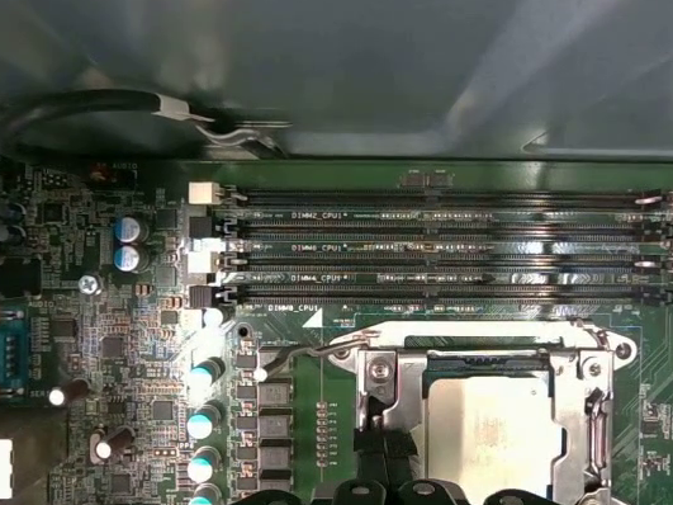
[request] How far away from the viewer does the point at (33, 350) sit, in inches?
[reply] 6.6
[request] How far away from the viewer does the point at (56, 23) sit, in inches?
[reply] 3.3
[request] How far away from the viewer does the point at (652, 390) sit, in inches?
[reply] 6.5
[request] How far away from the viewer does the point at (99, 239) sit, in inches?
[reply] 6.6
